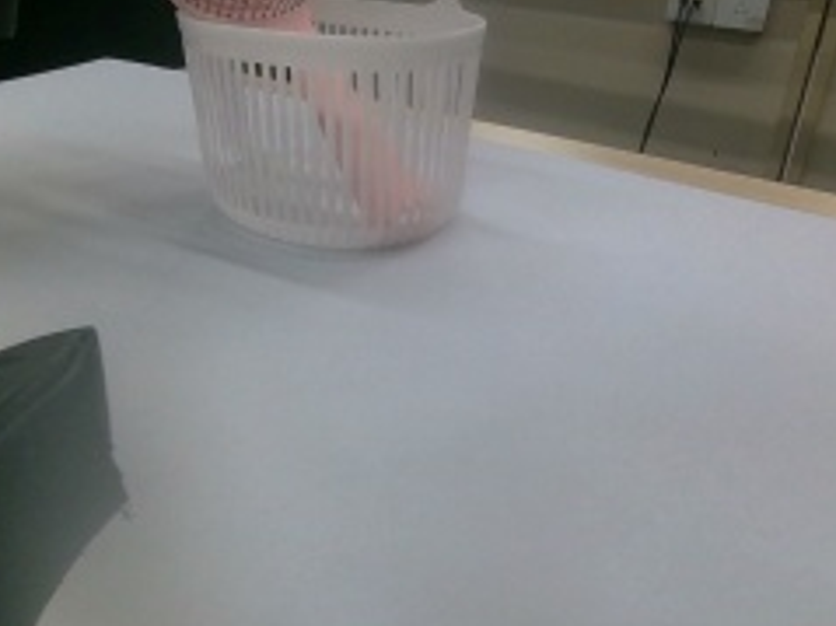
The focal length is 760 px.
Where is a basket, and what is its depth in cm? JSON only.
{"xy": [334, 96], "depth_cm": 30.0}
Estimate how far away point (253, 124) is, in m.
0.316
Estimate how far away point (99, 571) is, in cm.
18.7
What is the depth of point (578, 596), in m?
0.183
